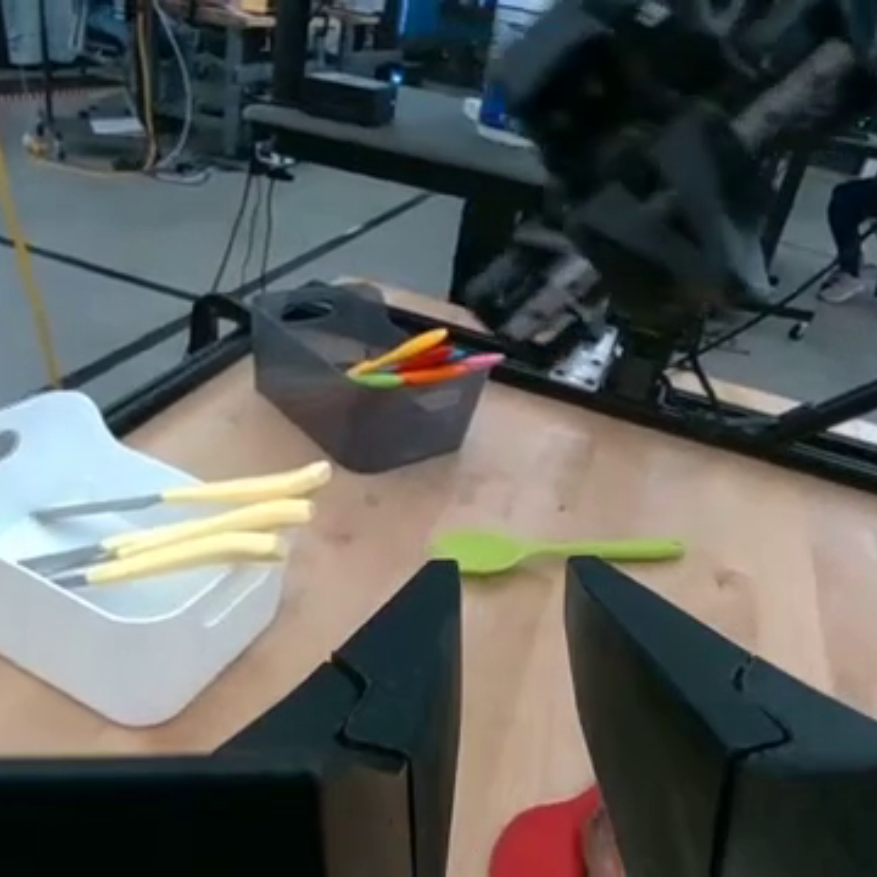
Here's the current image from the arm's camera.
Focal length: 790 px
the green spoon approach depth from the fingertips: 39.6 cm.
